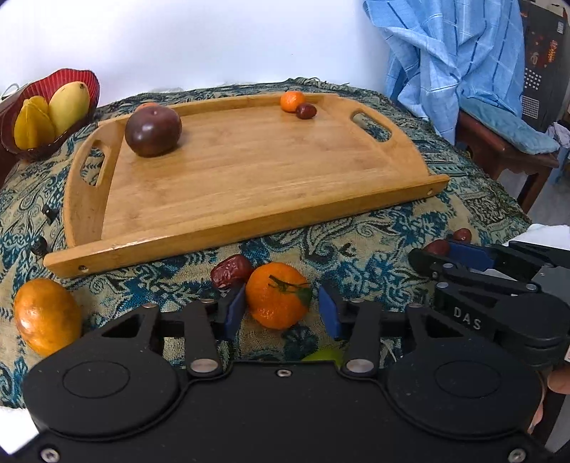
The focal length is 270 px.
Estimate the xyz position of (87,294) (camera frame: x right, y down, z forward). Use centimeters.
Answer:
(-14.3, 5.1, 15.1)

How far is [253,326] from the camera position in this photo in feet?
0.517

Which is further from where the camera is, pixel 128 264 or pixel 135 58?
pixel 135 58

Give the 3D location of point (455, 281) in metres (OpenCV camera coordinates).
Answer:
(0.109, 0.036, 0.141)

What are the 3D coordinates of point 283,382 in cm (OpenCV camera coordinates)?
(0.0, 3.8, 5.6)

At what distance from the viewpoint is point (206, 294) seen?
0.545 ft

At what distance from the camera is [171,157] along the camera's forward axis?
25.8 centimetres

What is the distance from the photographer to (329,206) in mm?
202

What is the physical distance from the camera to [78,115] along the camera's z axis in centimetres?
30.2

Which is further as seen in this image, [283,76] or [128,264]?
[283,76]

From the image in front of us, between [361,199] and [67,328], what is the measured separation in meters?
0.233

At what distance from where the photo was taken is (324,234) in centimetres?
21.0

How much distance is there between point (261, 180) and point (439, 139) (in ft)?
1.270

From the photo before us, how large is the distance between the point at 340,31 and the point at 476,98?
46.4 cm

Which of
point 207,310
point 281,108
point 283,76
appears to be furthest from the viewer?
point 283,76

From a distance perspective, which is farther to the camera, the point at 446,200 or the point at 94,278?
the point at 446,200

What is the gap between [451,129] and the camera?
0.527m

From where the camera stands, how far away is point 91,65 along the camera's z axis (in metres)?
0.421

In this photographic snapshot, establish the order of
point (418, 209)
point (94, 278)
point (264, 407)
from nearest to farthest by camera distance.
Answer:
point (264, 407)
point (94, 278)
point (418, 209)

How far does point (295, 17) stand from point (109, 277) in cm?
68.6

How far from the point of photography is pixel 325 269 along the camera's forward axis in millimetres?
187

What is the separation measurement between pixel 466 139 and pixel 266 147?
56.1 centimetres

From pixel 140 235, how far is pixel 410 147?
0.283m
